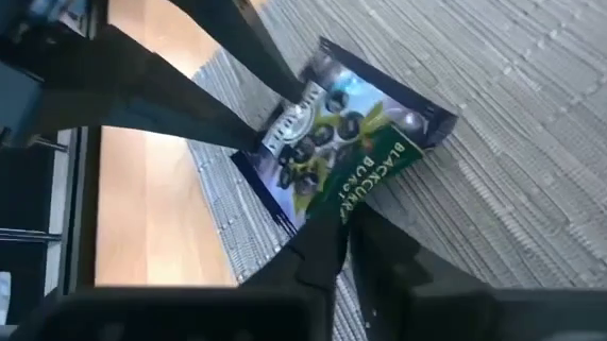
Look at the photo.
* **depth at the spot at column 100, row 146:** 22 centimetres.
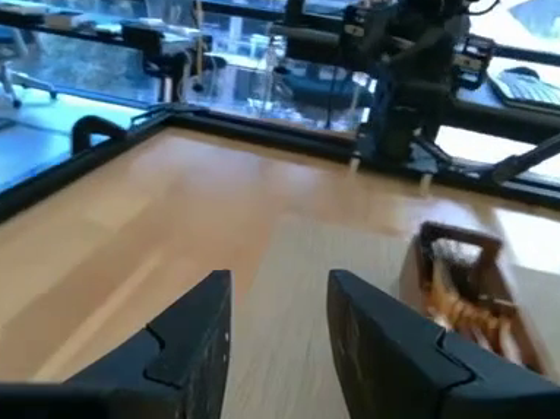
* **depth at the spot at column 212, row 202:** 56 centimetres.
